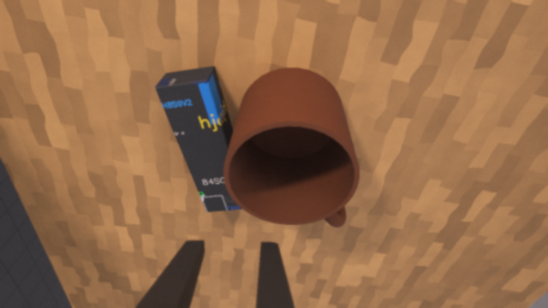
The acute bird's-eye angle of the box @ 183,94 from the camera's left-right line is 81°.
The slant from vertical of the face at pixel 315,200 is 0°.
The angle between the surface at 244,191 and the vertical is 0°.
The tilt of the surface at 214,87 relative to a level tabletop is 89°.
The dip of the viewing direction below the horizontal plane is 53°.
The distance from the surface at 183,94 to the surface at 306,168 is 11 centimeters.
